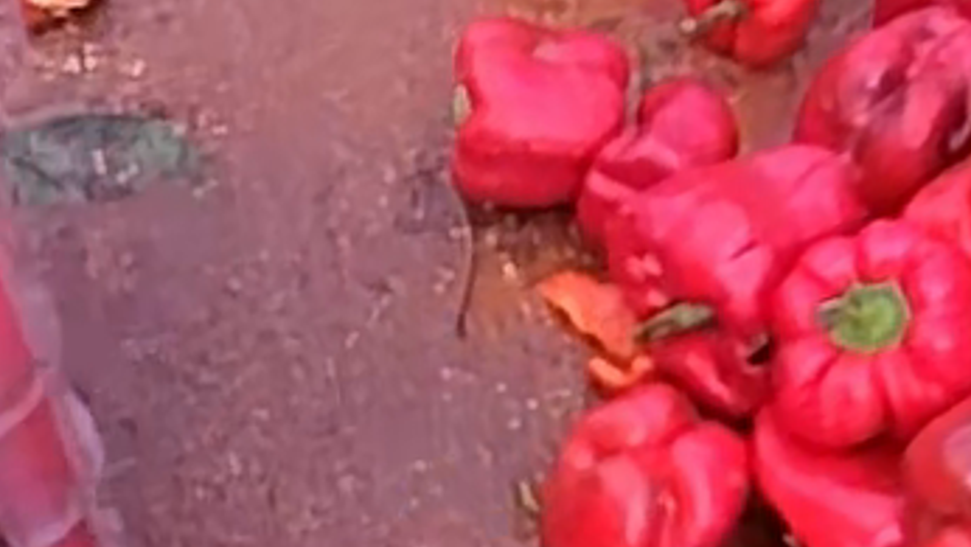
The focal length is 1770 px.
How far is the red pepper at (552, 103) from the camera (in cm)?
81.7
